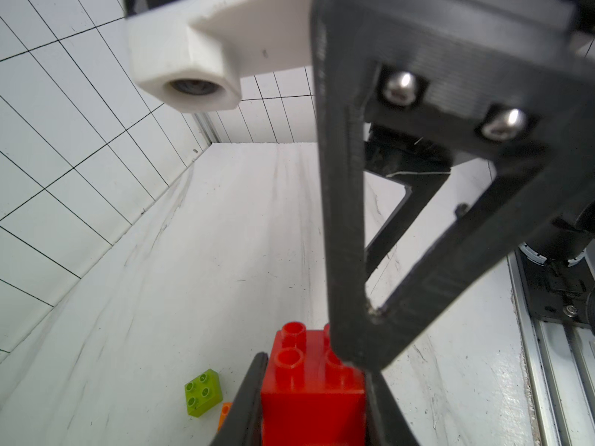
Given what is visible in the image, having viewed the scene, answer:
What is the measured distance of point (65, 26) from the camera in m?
0.49

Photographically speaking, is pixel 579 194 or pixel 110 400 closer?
pixel 579 194

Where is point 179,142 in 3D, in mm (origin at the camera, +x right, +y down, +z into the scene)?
(-316, -203, 711)

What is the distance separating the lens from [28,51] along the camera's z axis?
451 mm

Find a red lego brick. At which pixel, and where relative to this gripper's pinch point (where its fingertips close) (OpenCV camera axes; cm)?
(311, 389), offset (-0.5, -0.8, -2.7)

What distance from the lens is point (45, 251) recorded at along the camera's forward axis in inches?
19.24

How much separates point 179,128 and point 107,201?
25.6 cm

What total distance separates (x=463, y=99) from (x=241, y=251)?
1.332 feet

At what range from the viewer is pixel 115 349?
1.216 ft

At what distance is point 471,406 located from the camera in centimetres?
22.6

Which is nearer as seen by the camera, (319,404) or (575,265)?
(319,404)

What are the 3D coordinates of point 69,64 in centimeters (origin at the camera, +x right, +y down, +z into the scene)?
(-41.2, -27.0, 49.7)

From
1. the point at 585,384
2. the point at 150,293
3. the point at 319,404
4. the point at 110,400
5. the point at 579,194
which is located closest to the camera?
the point at 579,194

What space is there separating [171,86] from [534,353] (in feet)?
1.20

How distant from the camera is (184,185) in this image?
601 mm

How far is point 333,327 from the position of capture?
0.07m

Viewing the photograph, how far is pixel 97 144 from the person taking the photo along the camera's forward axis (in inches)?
21.46

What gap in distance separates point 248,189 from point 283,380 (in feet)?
1.59
